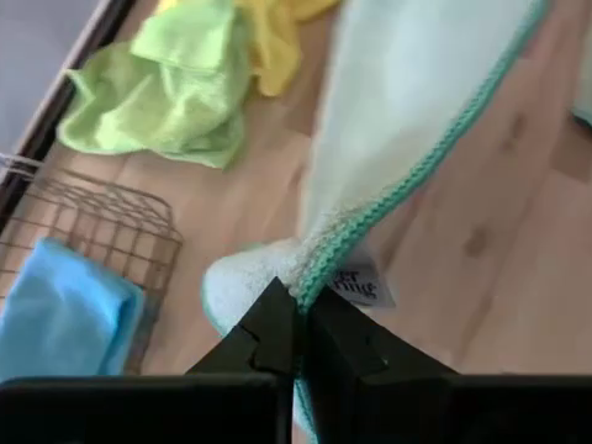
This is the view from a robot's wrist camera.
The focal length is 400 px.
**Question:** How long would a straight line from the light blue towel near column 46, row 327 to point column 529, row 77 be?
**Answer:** distance from the light blue towel near column 46, row 327 to point column 529, row 77 is roughly 571 mm

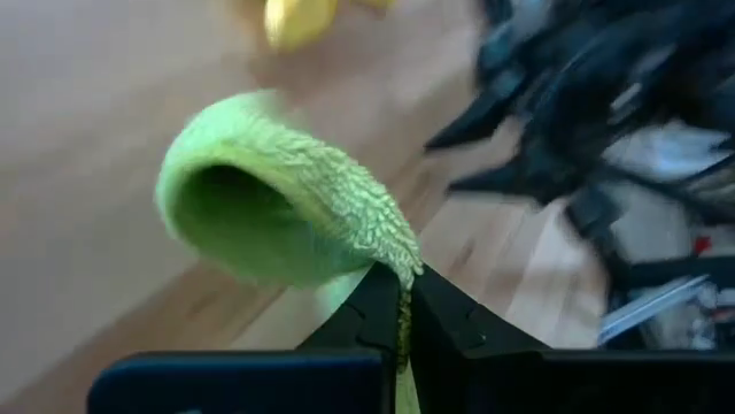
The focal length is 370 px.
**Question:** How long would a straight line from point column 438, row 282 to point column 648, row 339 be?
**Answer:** distance from point column 438, row 282 to point column 648, row 339 is roughly 600 mm

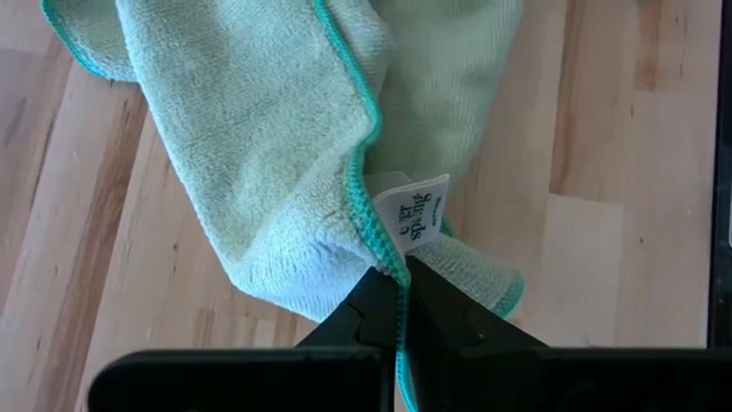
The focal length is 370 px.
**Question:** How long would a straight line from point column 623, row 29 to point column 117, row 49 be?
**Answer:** distance from point column 623, row 29 to point column 117, row 49 is roughly 283 mm

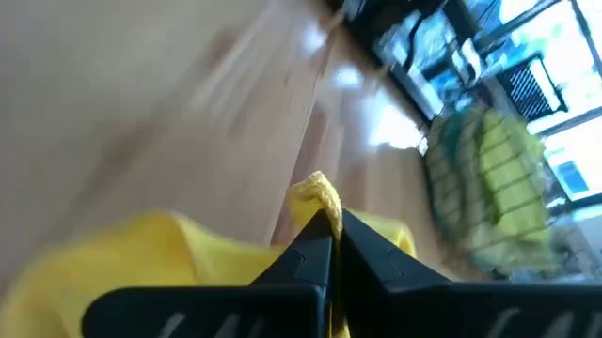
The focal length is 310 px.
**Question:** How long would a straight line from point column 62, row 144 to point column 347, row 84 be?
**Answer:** distance from point column 62, row 144 to point column 347, row 84 is roughly 307 mm

